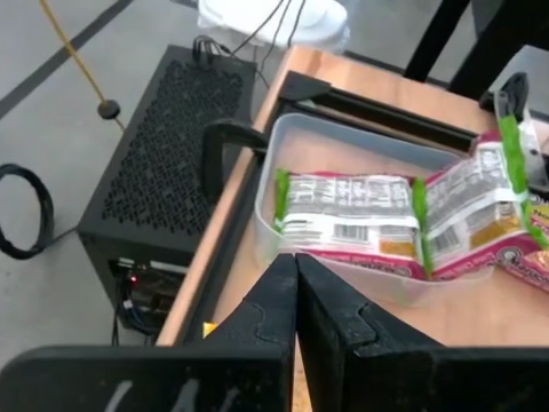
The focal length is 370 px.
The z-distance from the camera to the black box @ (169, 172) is 29in.
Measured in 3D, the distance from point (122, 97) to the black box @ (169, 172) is 43in.
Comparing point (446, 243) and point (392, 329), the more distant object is point (446, 243).
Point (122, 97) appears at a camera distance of 64in.
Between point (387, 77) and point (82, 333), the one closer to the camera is point (387, 77).
